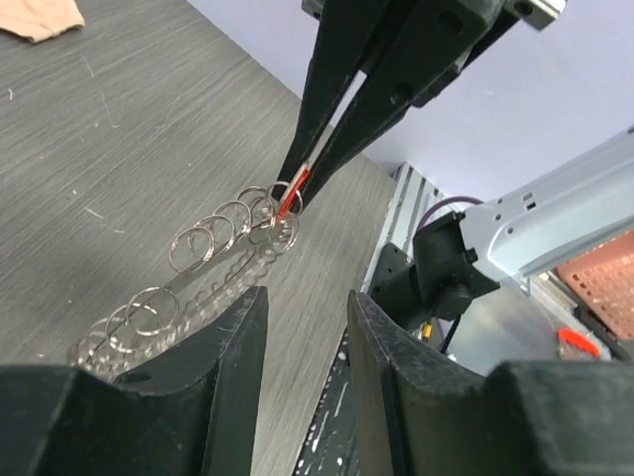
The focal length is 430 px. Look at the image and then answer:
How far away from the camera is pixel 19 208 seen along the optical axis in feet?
1.109

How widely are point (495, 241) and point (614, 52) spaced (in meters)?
0.366

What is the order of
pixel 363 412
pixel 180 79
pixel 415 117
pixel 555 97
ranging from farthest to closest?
1. pixel 415 117
2. pixel 555 97
3. pixel 180 79
4. pixel 363 412

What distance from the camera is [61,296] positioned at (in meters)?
0.323

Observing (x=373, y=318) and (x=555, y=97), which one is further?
(x=555, y=97)

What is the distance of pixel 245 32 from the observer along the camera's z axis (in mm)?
662

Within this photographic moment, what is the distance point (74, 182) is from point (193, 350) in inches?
13.91

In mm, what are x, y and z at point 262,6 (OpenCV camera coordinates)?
(-81, -343, 639)

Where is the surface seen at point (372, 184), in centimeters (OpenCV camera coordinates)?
(8.3, -8.0, 65.1)

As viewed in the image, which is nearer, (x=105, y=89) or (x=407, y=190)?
(x=105, y=89)

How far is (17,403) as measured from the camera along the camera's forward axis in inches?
1.26

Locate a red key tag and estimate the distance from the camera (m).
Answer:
(292,192), 0.183 m

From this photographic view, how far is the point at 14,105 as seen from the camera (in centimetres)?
38.2

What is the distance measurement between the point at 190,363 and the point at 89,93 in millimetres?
447

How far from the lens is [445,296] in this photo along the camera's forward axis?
0.416 m

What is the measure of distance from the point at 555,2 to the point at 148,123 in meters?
0.420

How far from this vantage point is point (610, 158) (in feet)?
1.105

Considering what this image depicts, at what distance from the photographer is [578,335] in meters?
0.763
